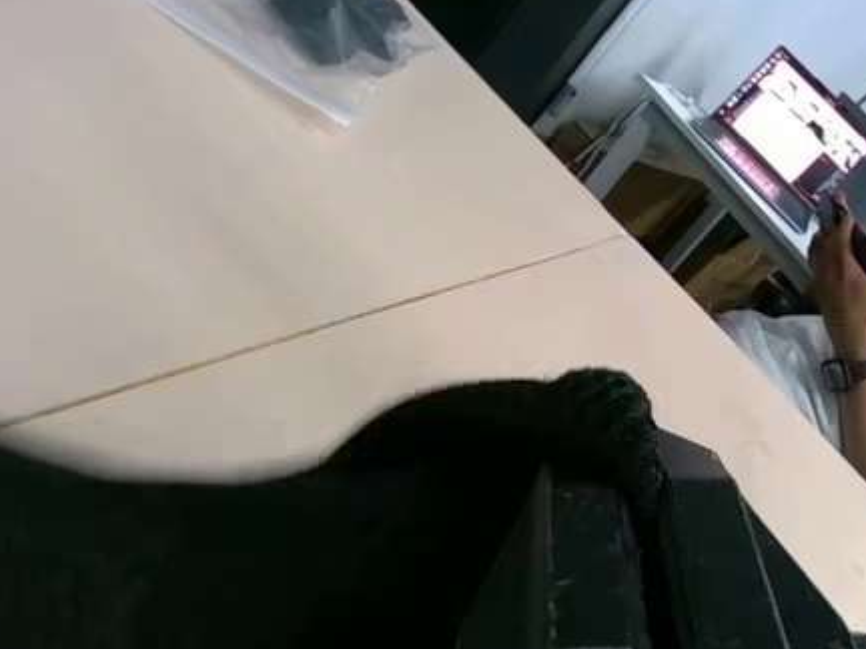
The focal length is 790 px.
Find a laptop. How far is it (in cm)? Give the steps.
Position in the image: (804, 137)
Opposite edges: (739, 88), (838, 185)
Apparent span = sqrt((838 - 739)**2 + (185 - 88)**2) = 139 px
Actual span ~ 27.3 cm
Depth = focal length * actual span / apparent span = 790 * 27.3 / 139 = 155.2 cm
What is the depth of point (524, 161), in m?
0.637
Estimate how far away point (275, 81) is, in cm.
44.8
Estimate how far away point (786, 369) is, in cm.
94.1
